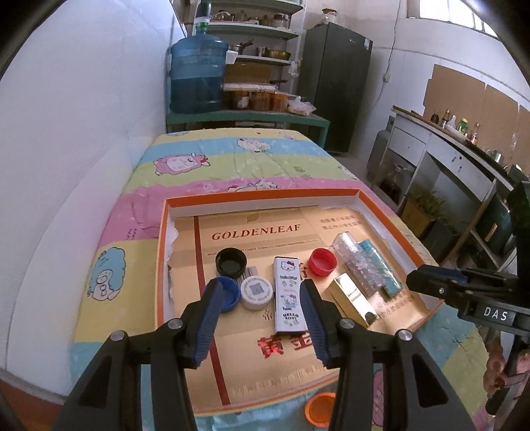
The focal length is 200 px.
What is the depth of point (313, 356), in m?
0.147
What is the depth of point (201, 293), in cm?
17.7
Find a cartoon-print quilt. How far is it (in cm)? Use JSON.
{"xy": [232, 162], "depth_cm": 39.9}
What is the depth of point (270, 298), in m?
0.171
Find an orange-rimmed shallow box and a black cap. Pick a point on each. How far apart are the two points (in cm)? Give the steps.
Orange-rimmed shallow box: pixel (265, 193), depth ≈ 27.0 cm
Black cap: pixel (231, 263), depth ≈ 19.9 cm
Difference across the image ≈ 8.9 cm
Depth difference = 27.0 − 19.9 = 7.1 cm
Distance = √(difference across the image² + depth difference²) = √(8.9² + 7.1²) = 11.4 cm
